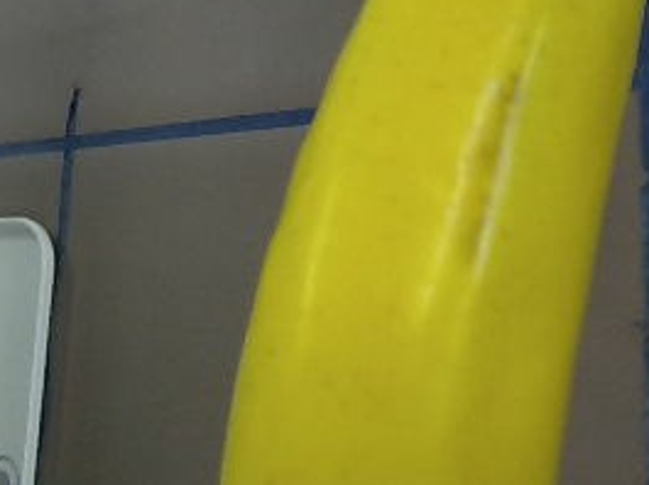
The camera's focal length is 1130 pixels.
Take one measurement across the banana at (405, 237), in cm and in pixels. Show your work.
True span ≈ 4.0 cm
Edges: (282, 219), (592, 266)
Span in pixels = √((592 - 282)² + (266 - 219)²) = 314 px
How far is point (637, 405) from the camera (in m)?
0.485
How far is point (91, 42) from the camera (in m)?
0.769
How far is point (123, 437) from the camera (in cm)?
67.9
